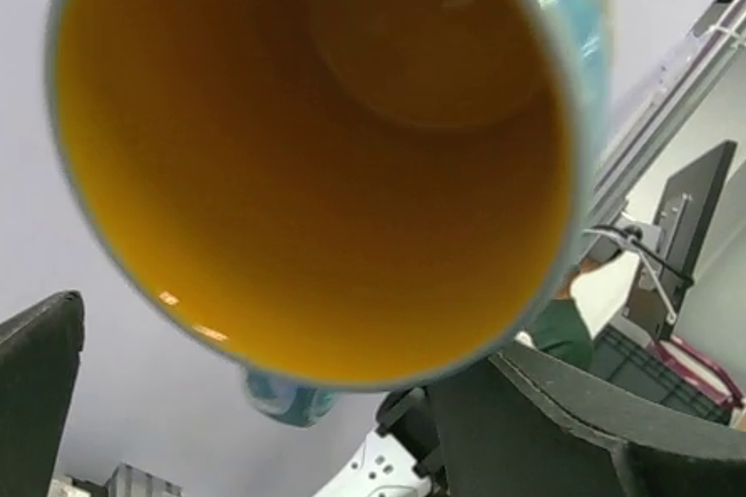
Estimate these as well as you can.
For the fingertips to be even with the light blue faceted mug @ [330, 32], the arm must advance six centimetres.
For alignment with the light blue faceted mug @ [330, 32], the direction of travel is right.
